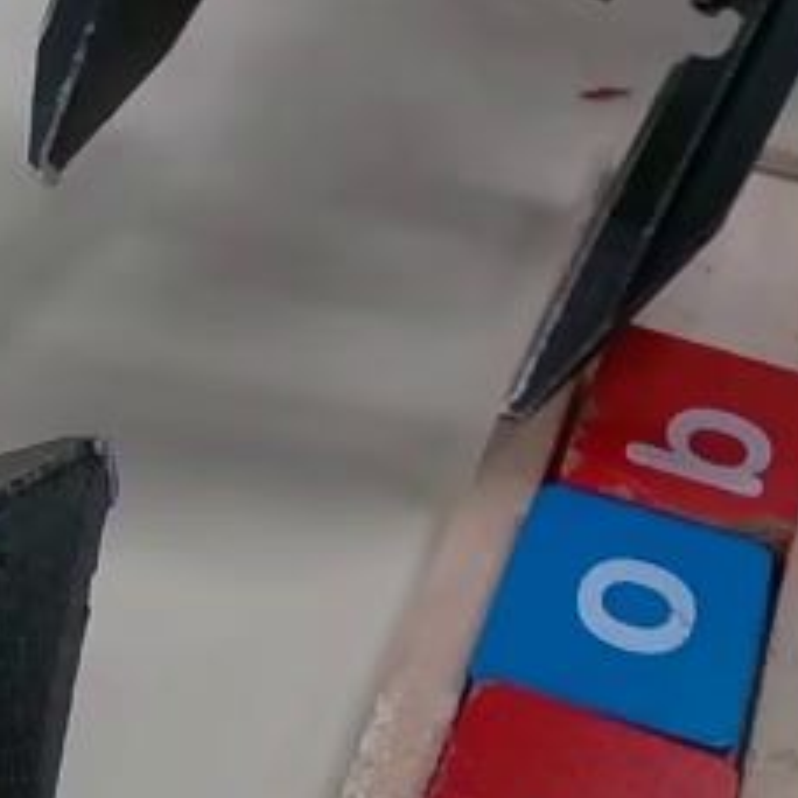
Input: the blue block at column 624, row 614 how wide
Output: 0.032 m, roughly.
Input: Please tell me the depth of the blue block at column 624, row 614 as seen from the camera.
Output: 0.165 m.
